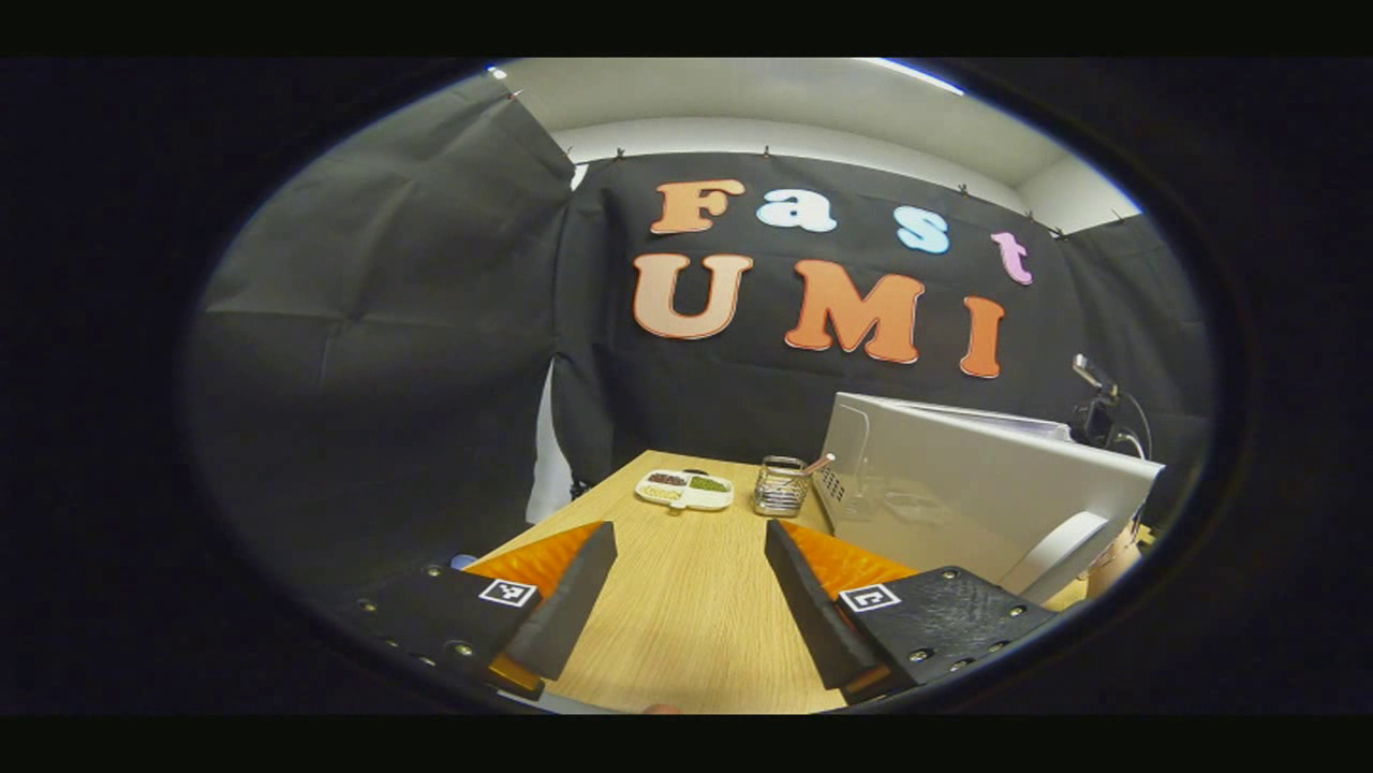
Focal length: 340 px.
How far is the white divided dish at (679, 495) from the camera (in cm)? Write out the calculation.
Actual size ≈ 16.2 cm
Edge pixels: (636, 484), (733, 498)
Apparent size = √((733 − 636)² + (498 − 484)²) = 98 px
Distance from the camera = focal length × actual size / apparent size = 340 × 16.2 / 98 = 56.2 cm
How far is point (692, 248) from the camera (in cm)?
90.9
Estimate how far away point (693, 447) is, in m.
0.939
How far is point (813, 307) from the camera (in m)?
0.830
